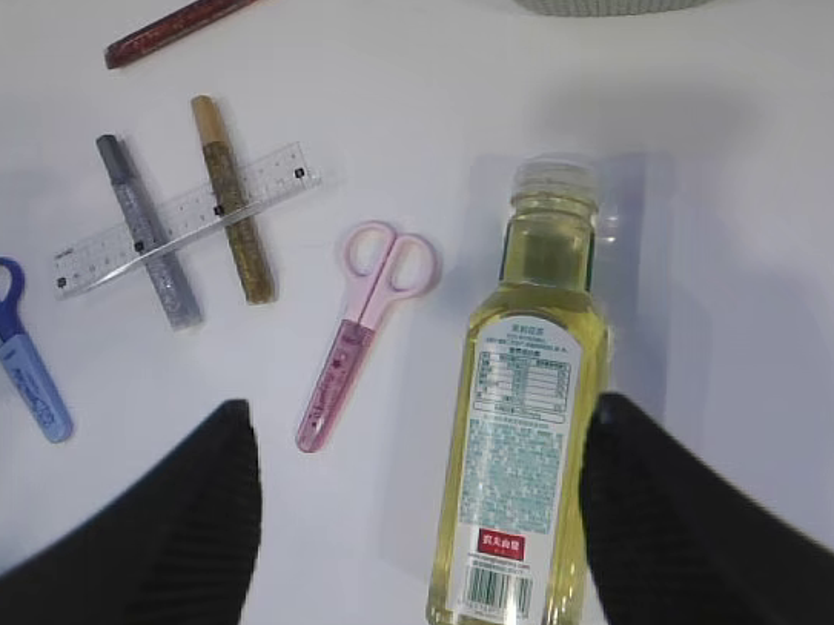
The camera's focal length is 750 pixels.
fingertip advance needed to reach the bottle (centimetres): 11.1
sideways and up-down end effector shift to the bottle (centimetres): 3.6 to the right; 15.6 down
